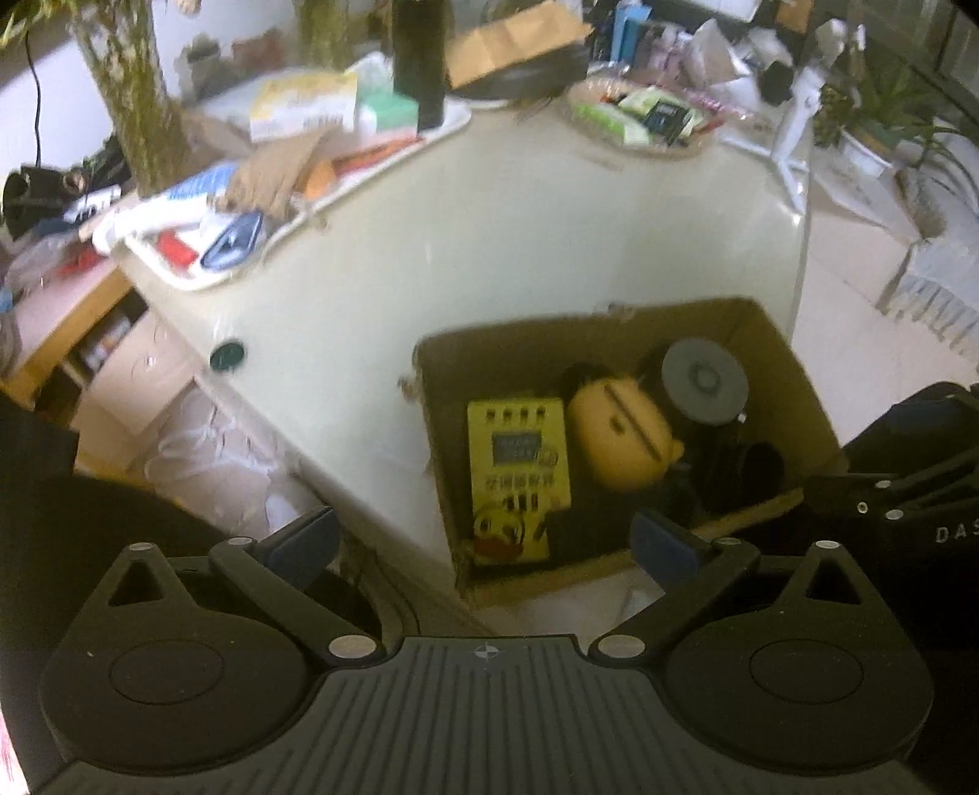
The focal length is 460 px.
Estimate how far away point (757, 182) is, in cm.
51.4
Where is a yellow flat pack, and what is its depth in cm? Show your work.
Pixel: (519, 453)
Edge pixels: (516, 398), (523, 562)
Size in the image = √((523 - 516)² + (562 - 398)²) = 164 px
True size ≈ 8.6 cm
Distance = focal length × true size / size in the image = 460 × 8.6 / 164 = 24.1 cm
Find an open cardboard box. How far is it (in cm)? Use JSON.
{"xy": [790, 367], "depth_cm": 24.5}
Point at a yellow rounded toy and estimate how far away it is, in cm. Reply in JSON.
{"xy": [625, 428], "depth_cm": 24.2}
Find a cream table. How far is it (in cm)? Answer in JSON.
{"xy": [490, 245], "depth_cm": 39.1}
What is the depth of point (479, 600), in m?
0.186
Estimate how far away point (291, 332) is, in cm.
33.4
